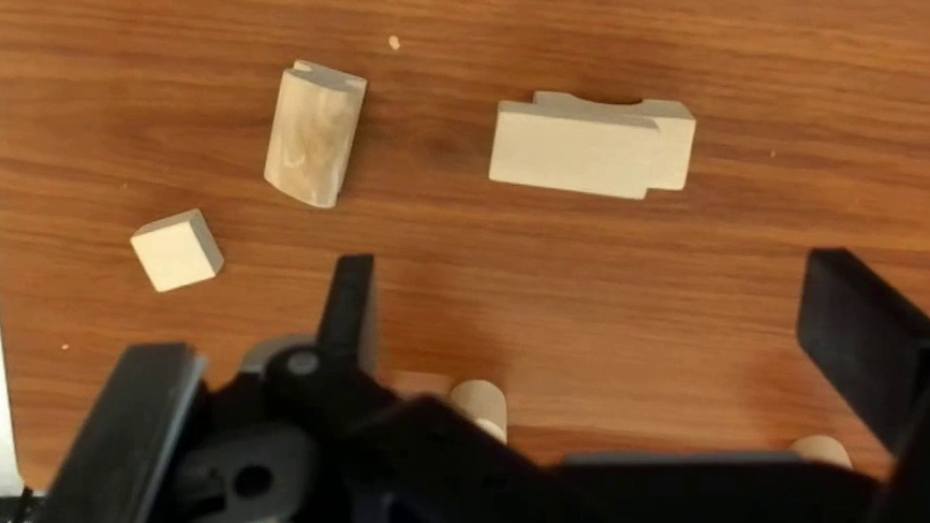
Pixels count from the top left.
the rectangular block at (573,149) how wide
A) 6 centimeters
B) 3 centimeters
B)
Please tell me how long the rectangular block at (573,149) is.
A) 13 centimeters
B) 6 centimeters
C) 57 centimeters
D) 27 centimeters
B)
Give me the depth of the arch block at (674,151).
A) 20 centimeters
B) 31 centimeters
B)
Report the point-to-point distance between the rectangular block at (573,149) and the arch block at (674,151).
A) 3 centimeters
B) 4 centimeters
B)
What depth does the camera see the rectangular block at (573,149) at?
A) 7 centimeters
B) 4 centimeters
C) 30 centimeters
D) 15 centimeters
C)
